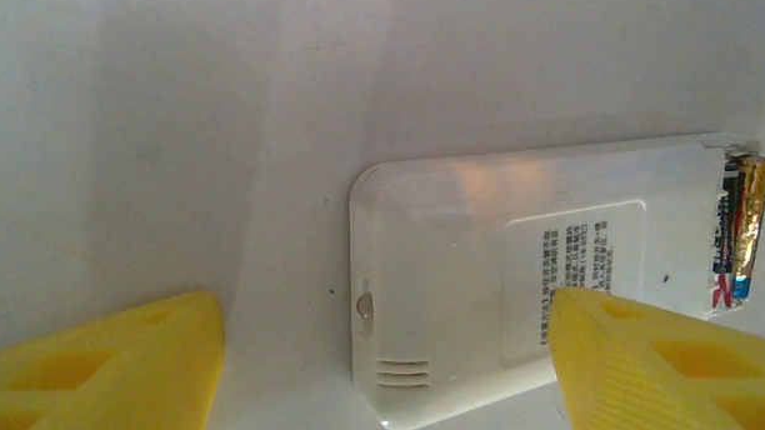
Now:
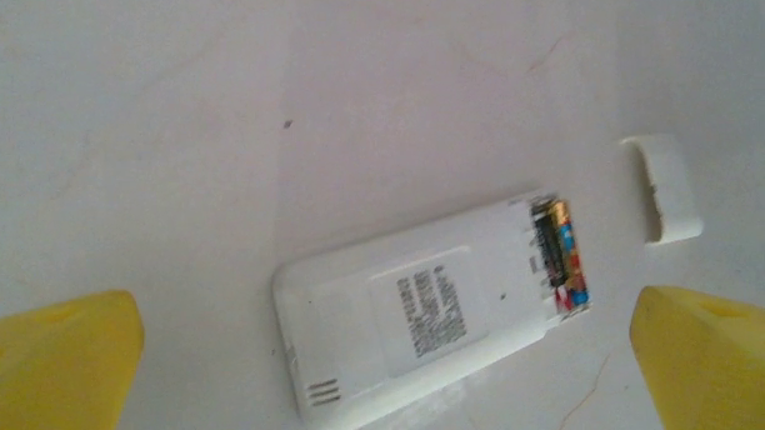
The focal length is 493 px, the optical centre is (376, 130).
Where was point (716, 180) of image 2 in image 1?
out of view
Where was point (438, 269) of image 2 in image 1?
[599, 225]
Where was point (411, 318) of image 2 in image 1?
[548, 289]
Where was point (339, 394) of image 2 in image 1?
[426, 382]
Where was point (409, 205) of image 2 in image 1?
[561, 115]
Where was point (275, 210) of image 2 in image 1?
[376, 77]
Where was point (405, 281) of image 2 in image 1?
[554, 235]
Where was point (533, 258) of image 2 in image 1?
[712, 231]
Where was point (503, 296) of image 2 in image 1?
[665, 278]
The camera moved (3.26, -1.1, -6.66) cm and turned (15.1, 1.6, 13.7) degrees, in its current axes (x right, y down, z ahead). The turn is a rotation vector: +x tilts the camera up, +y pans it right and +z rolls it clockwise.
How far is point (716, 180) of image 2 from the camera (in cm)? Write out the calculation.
In image 1: out of view, so can't triangulate
Estimated depth: about 27.4 cm
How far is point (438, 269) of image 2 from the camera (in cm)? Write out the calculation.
In image 1: (599, 225)
Lens distortion: small
Corrected for the turn = (599, 225) rotated by (-15.1, -1.6, -13.7) degrees = (632, 307)
Parallax in x = 632 - 438 = 194 px
Pixels from centre = 632 - 376 = 256 px
Depth = (focal length * move right - pixels from centre * move ahead) / parallax = (493 * 3.26 - 256 * (-6.66)) / 194 = (1607.18 - (-1704.96)) / 194 = 3312.14 / 194 = 17.1 cm
